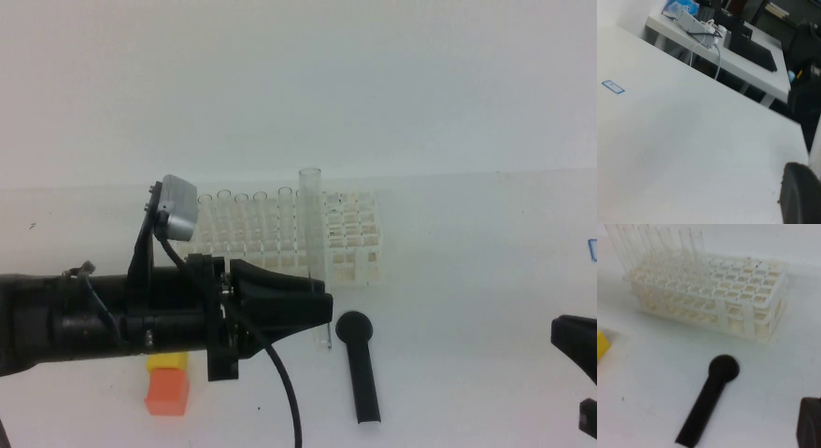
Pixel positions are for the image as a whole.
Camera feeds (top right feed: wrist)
Which one is less deep in the scene, point <612, 149> or the power strip seen at <688, 18>? Answer: point <612, 149>
How distant is the power strip seen at <688, 18> from point <788, 73>? Answer: about 0.643 meters
i need the depth for point <620, 129> Answer: about 0.402 meters
If I'm looking through this camera, how far away is point <642, 101>? Answer: about 0.481 meters
For this image, is the camera closer to point <696, 149> or not, when compared with point <788, 73>? Answer: yes
Ranking point <631, 162> and point <599, 11> by distance from the camera, which comes out farther? Answer: point <599, 11>
